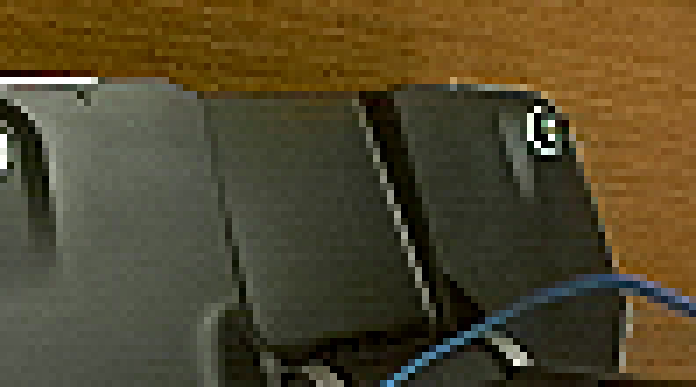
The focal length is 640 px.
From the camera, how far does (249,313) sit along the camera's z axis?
0.492 metres

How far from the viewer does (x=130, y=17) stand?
75.7cm

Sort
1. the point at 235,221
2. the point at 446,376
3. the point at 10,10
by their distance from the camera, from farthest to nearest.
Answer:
the point at 10,10, the point at 235,221, the point at 446,376

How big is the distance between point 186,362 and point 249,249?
0.119 m

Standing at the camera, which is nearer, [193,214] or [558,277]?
[193,214]

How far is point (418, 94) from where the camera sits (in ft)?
2.085

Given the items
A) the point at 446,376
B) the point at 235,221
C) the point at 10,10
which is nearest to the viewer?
the point at 446,376

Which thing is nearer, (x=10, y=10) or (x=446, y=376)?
(x=446, y=376)

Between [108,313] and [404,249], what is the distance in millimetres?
277

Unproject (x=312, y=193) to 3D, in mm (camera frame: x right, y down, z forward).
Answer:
(-32, 1, 584)

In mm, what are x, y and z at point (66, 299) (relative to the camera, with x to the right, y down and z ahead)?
(-192, 72, 427)

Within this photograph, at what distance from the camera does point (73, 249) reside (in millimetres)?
440

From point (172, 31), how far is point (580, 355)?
22.08 inches

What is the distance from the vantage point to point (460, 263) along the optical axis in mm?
589

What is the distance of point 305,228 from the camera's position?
0.566 meters

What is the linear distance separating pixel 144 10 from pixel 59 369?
0.486 metres

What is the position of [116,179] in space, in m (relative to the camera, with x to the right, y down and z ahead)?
(-0.172, -0.010, 0.470)

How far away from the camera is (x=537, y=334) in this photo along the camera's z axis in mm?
604

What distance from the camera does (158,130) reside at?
0.498 meters

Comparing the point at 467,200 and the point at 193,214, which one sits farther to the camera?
the point at 467,200

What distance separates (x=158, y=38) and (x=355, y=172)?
273 mm

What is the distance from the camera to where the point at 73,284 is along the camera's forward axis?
17.02 inches

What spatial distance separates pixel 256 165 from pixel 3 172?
0.684 feet
